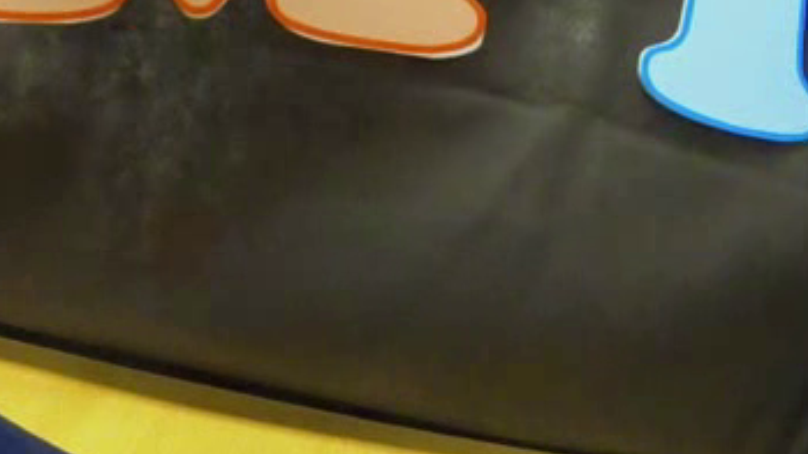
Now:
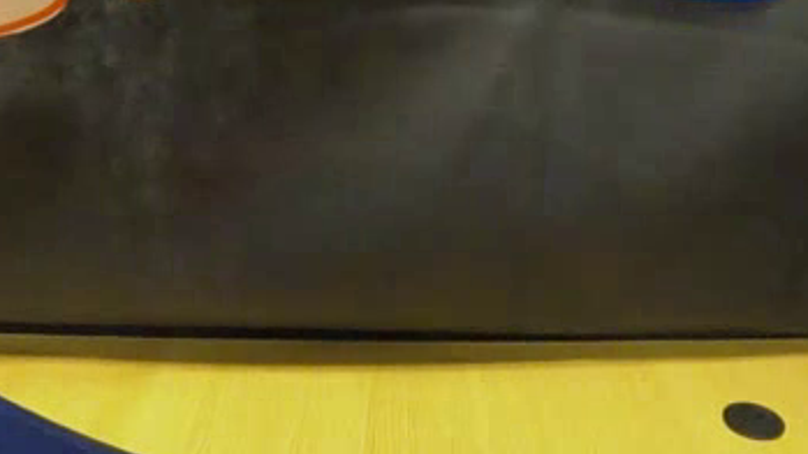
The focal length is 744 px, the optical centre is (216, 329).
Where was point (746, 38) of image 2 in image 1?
[759, 179]
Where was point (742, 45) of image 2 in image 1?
[753, 185]
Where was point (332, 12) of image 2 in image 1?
[371, 74]
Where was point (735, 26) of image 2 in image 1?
[751, 166]
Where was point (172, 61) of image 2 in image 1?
[204, 87]
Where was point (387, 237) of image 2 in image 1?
[365, 305]
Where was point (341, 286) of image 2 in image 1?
[306, 345]
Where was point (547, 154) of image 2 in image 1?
[542, 254]
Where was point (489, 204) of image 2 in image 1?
[473, 293]
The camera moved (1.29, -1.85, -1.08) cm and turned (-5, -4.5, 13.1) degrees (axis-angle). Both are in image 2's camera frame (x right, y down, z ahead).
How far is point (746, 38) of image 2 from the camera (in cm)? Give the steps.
In image 1: (759, 179)
Lens distortion: too large to triangulate
Depth ≈ 41.6 cm
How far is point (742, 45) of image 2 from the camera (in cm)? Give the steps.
In image 1: (753, 185)
Lens distortion: too large to triangulate
Depth ≈ 42.0 cm
